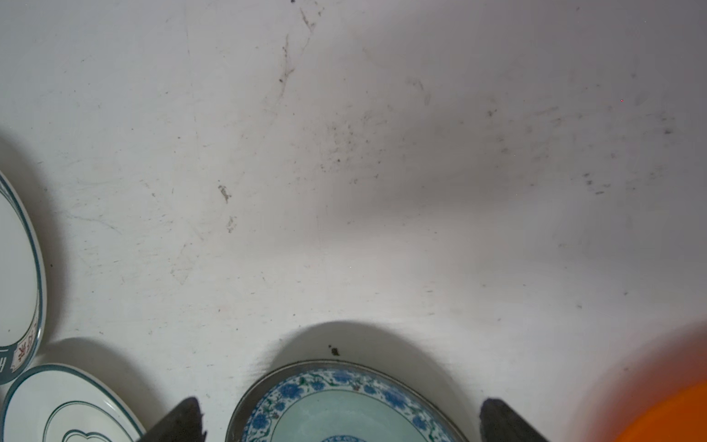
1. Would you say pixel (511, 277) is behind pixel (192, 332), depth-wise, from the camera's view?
No
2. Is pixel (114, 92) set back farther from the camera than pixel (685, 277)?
Yes
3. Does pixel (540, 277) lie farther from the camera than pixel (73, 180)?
No
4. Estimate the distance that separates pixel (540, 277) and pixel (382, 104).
Taking depth into account, pixel (540, 277) and pixel (382, 104) are 10.5 centimetres apart.
